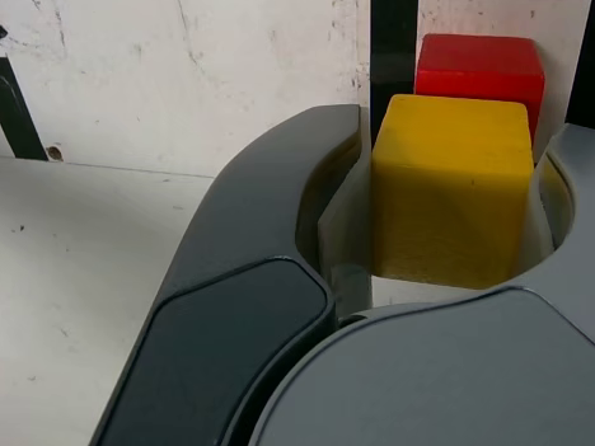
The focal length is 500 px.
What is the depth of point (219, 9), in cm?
20.1
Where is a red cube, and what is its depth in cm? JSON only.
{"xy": [487, 67], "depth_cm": 16.0}
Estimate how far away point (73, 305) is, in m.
0.32
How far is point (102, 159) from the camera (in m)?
0.25
